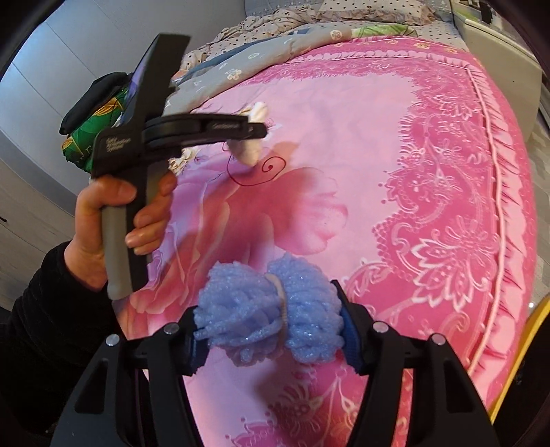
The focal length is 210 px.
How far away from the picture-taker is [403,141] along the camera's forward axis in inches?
7.44

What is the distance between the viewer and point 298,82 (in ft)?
1.180

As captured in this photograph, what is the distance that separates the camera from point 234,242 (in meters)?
0.214

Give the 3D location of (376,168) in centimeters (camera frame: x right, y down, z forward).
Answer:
(10.3, -6.7, 18.9)

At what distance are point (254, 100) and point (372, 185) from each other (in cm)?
33.0

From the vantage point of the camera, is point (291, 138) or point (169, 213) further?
point (291, 138)

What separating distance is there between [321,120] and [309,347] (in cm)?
28.6

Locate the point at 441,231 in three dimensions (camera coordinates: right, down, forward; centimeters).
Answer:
(13.2, -0.3, 12.9)

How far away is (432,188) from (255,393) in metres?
0.225

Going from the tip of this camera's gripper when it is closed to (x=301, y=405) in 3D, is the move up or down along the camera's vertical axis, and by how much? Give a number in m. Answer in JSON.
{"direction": "down", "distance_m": 0.079}

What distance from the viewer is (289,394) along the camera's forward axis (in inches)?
4.55

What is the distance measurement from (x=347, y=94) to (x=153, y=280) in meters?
0.394

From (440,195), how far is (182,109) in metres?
0.653

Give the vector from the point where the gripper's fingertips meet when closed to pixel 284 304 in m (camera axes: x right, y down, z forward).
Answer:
(0.003, -0.006, -0.040)

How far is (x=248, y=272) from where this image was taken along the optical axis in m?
0.098

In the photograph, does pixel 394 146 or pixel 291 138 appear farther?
pixel 291 138

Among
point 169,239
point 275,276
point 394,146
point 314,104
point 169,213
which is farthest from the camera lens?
point 314,104

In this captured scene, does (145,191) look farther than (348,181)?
No

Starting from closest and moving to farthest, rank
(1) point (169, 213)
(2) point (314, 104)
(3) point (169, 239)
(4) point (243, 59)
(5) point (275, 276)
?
(5) point (275, 276), (1) point (169, 213), (3) point (169, 239), (2) point (314, 104), (4) point (243, 59)

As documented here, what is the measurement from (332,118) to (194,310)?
0.287 metres

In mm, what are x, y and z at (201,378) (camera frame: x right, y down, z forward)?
(-63, 124, 143)

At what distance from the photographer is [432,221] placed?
136mm

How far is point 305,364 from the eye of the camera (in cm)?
12.7

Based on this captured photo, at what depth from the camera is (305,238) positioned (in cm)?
18.3

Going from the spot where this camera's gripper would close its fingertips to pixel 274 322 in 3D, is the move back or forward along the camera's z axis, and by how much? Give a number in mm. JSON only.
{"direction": "back", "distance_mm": 46}

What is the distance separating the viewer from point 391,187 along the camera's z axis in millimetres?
168

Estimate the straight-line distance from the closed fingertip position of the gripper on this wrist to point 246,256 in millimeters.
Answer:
76
